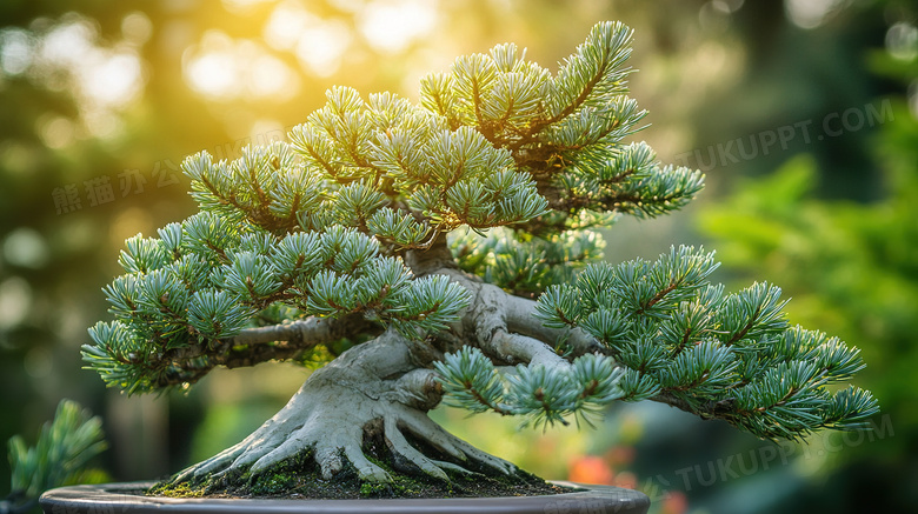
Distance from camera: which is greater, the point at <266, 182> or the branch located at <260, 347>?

the branch located at <260, 347>

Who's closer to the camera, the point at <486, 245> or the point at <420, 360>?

the point at <420, 360>

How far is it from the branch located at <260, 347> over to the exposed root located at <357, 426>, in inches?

about 5.0 inches

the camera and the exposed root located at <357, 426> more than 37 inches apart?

no

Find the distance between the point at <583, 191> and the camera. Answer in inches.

about 24.7 inches

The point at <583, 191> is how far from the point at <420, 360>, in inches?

about 6.5 inches

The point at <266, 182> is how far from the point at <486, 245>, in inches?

about 9.2 inches

